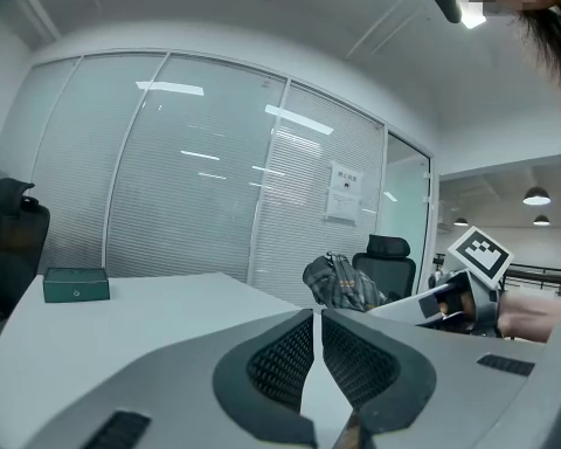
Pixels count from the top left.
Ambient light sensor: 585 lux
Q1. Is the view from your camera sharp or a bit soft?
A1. A bit soft

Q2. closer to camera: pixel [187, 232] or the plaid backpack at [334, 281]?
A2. The plaid backpack at [334, 281]

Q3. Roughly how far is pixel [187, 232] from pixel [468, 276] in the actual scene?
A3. 1.28 m

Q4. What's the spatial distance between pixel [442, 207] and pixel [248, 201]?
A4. 4.53 m

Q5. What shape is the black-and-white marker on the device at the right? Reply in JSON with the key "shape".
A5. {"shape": "square"}

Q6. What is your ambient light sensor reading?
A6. My ambient light sensor reads 585 lux.

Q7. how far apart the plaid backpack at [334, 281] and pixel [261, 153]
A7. 1.19 m

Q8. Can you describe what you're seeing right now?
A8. I see a white table in an office with a dark green box and a plaid bag near its edges, office chairs, a glass partition with blinds behind, and a hand-held device with a square black-and-white marker on the right.

